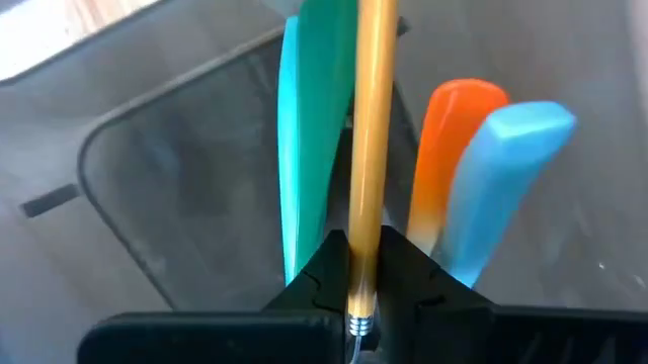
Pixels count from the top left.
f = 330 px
### Give me the range from the camera to the yellow-handled utensil at pixel column 374, row 120. Report lengths in cm.
7.6

### Along the viewing direction, how far away is the spot at pixel column 528, row 232 (cm)?
14.0

### Which is nearest the camera out of the spot at pixel column 27, row 194 and the yellow handle at pixel column 366, row 238?
yellow handle at pixel column 366, row 238

### Which of the spot at pixel column 302, row 156 and the spot at pixel column 486, row 302 is the camera farther from?
spot at pixel column 302, row 156

### Need to know the nearer one: the spot at pixel column 219, row 199 or the spot at pixel column 349, row 86.
spot at pixel column 349, row 86

### The spot at pixel column 103, row 130 — depth (cm)?
11.8

